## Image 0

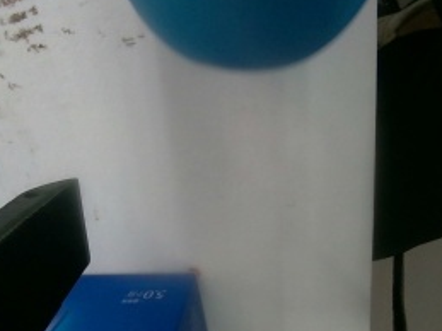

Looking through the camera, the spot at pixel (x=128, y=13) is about 25.2 cm away.
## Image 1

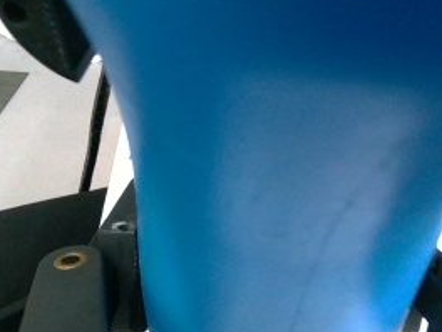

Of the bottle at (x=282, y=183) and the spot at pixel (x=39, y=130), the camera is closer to the bottle at (x=282, y=183).
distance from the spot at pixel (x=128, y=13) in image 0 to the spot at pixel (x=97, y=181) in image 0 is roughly 13.0 cm
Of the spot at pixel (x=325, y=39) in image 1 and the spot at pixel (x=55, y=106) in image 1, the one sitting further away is the spot at pixel (x=55, y=106) in image 1.
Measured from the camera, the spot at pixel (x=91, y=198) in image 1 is 35.8 cm away.
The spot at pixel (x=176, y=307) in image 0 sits 27.5 cm from the camera.
